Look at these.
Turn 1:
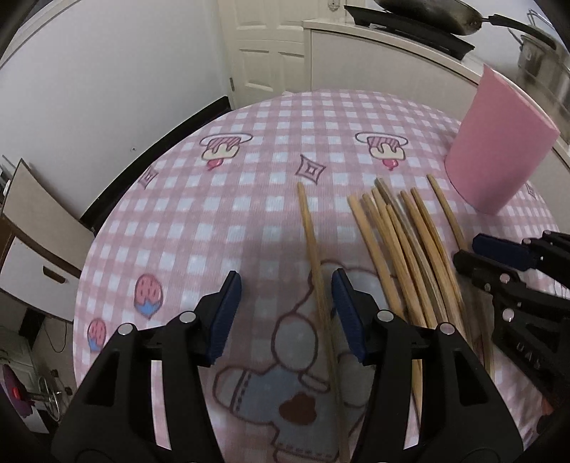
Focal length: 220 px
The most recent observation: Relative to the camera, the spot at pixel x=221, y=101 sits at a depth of 1443 millimetres.
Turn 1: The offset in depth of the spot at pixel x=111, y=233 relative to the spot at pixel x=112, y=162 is -864 millimetres.
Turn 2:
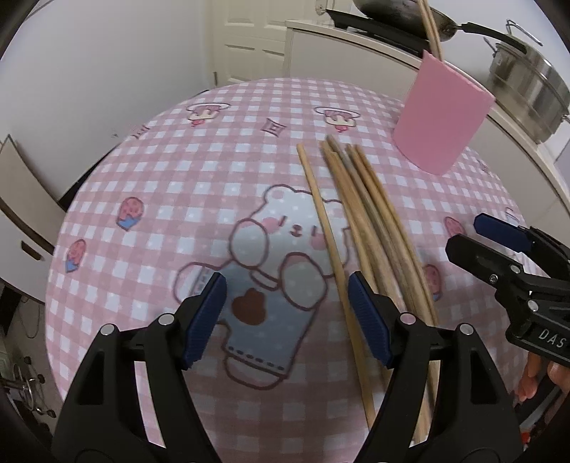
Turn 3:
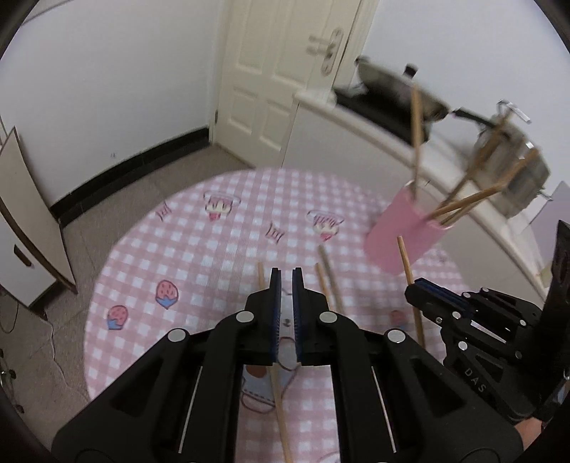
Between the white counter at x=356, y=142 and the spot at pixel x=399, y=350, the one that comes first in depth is the spot at pixel x=399, y=350.
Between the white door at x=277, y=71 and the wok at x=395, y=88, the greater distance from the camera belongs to the white door.
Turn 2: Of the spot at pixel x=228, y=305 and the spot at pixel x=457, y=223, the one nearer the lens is the spot at pixel x=228, y=305.
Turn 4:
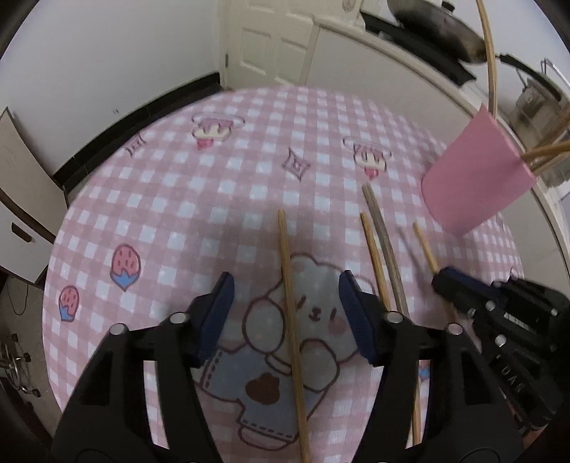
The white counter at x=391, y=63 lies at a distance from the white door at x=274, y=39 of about 912 millimetres.
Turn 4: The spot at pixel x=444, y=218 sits 168 millimetres from the camera.
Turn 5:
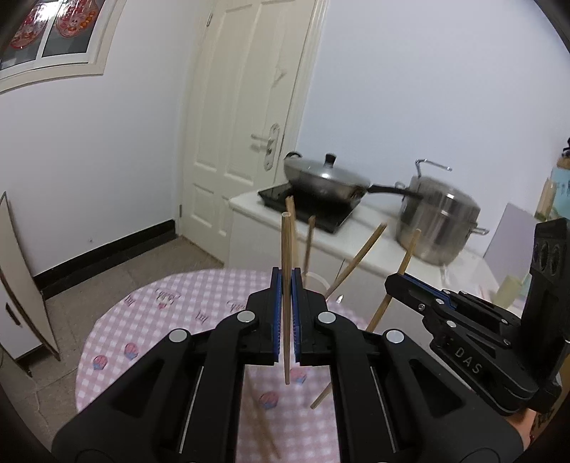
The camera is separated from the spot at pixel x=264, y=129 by 1095 millimetres.
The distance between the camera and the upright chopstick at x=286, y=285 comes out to 111 millimetres.
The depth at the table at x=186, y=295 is 389 millimetres.
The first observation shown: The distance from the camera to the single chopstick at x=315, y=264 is 130 millimetres.
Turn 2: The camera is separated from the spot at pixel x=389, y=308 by 82 millimetres.
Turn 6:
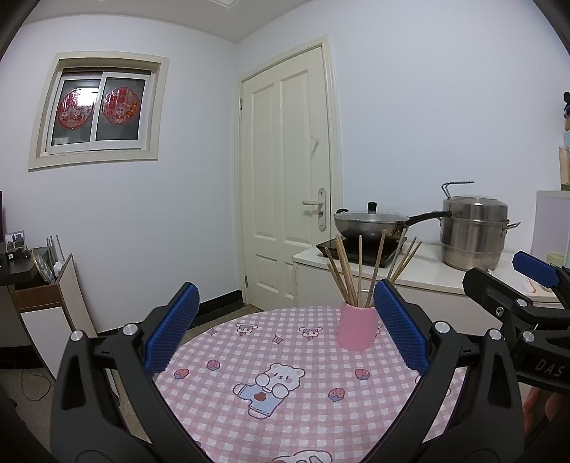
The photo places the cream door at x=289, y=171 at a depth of 1413 millimetres.
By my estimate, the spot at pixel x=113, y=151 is 1071 millimetres from the camera.
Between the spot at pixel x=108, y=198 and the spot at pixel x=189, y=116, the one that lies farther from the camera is the spot at pixel x=189, y=116.
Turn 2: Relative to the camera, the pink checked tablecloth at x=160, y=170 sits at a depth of 166 millimetres.
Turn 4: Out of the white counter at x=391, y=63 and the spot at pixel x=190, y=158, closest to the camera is the spot at pixel x=190, y=158.
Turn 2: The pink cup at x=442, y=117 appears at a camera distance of 144 millimetres.
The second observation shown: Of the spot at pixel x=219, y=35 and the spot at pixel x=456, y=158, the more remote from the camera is the spot at pixel x=219, y=35.
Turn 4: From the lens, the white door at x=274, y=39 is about 874 millimetres away.
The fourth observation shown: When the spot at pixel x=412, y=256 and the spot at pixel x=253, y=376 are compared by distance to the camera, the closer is the spot at pixel x=253, y=376.
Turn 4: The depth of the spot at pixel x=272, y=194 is 160 millimetres.
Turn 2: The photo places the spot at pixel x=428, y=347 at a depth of 55 millimetres.
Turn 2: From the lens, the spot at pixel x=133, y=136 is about 193 millimetres away.
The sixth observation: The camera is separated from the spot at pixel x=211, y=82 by 1530 millimetres.
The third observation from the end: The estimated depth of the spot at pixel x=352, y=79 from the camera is 379 millimetres.
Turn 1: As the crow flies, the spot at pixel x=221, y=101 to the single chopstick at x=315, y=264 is 1678 millimetres.
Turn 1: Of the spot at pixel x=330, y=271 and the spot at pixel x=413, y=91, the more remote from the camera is the spot at pixel x=413, y=91.
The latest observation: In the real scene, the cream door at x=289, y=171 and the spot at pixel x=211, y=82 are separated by 1086 millimetres, point to point.
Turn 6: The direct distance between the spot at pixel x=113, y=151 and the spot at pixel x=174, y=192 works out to 558 millimetres.
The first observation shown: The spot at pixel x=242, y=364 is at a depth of 101 millimetres.
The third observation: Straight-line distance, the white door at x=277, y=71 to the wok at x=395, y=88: 786 millimetres.
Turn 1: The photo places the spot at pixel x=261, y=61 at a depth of 1034 millimetres.
